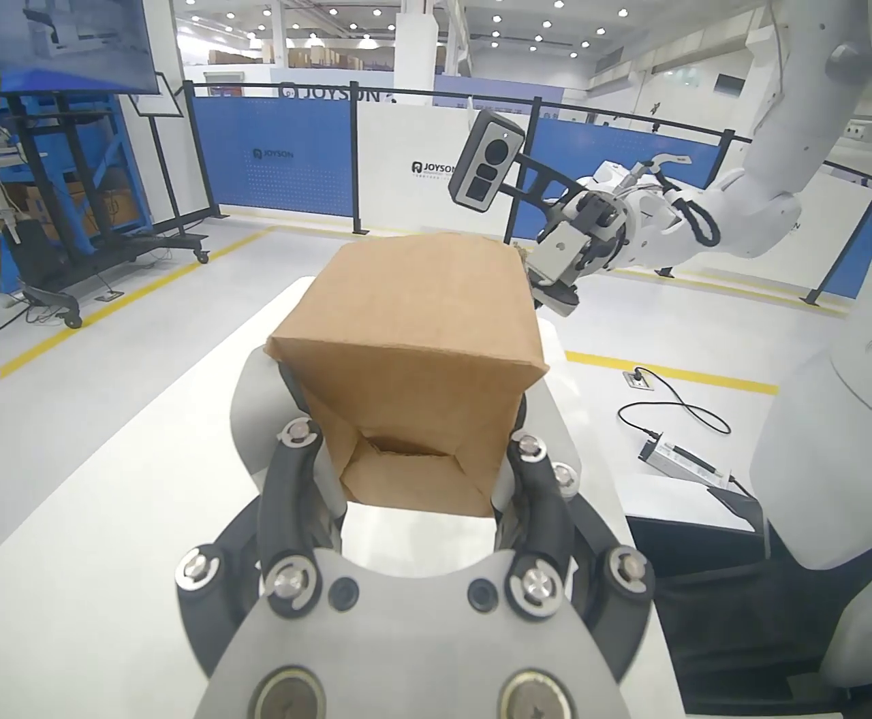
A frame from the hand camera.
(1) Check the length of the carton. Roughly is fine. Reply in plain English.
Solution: In the real world, the longest dimension of the carton is about 11 centimetres.
